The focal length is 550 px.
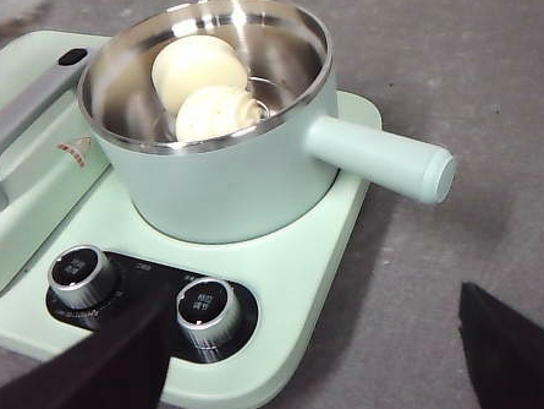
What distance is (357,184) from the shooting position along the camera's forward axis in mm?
365

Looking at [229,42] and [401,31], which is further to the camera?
[401,31]

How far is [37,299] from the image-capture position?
0.348 metres

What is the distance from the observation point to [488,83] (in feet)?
1.622

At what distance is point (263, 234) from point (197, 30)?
0.158 m

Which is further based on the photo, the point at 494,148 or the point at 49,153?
the point at 494,148

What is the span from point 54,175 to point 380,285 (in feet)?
0.754

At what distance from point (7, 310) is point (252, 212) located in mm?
155

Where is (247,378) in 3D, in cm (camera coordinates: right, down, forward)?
(-1.2, 8.9, 29.0)

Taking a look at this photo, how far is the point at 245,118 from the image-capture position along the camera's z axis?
0.345m

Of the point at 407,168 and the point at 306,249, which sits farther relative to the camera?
the point at 306,249

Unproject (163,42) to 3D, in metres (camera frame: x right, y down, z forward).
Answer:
(-0.076, -0.114, 0.390)

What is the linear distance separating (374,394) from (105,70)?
262 millimetres

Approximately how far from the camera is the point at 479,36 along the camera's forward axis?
54.8 cm

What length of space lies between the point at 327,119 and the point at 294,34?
79mm

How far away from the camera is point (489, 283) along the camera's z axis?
361 millimetres

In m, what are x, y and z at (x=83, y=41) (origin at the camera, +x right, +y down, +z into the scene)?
(-0.165, -0.144, 0.492)

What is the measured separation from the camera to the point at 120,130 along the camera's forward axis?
35.0cm

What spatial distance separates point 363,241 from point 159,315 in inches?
11.98

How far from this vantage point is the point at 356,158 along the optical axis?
0.301m

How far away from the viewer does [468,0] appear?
59.4 cm

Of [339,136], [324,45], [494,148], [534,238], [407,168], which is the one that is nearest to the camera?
[407,168]

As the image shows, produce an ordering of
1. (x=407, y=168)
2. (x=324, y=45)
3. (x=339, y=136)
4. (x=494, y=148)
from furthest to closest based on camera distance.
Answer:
(x=494, y=148), (x=324, y=45), (x=339, y=136), (x=407, y=168)
